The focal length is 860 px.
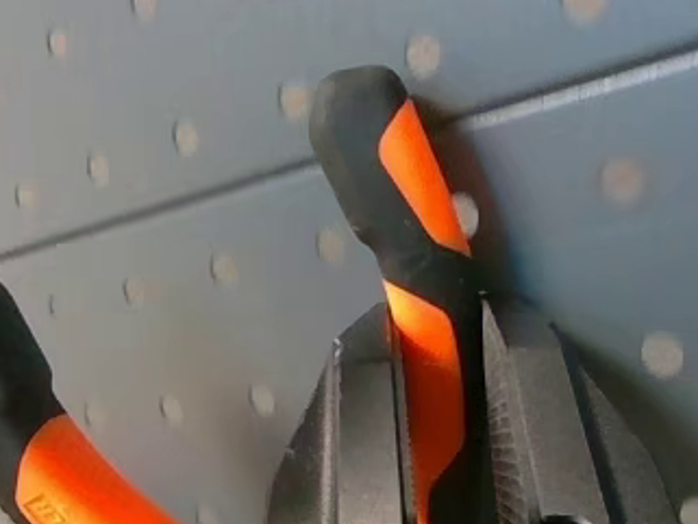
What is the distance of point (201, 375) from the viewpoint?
0.17m

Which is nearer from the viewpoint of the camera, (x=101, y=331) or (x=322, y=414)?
(x=322, y=414)

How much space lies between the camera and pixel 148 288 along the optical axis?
0.17 metres

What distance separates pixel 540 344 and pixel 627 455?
2.1 centimetres

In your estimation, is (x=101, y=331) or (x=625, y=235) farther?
(x=101, y=331)

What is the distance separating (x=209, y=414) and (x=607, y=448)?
0.09 m

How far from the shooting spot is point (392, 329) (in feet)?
0.37

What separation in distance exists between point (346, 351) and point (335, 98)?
3.2 centimetres

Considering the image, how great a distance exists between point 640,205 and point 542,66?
24 mm

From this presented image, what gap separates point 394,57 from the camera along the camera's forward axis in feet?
0.43

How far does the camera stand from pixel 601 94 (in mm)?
116

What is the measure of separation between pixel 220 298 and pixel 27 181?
0.174 feet

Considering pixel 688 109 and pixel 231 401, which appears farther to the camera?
pixel 231 401

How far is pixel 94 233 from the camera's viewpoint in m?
0.17

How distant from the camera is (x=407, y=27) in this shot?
0.13 metres

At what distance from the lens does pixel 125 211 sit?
167mm

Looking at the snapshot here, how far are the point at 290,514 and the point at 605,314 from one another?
0.06 metres

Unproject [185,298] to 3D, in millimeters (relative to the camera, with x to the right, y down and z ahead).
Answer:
(-31, 7, 163)

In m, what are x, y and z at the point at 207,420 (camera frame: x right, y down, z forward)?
(-0.027, 0.031, 0.168)

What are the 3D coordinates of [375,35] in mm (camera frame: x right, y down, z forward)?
(4, -35, 131)

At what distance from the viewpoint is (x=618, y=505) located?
84 millimetres
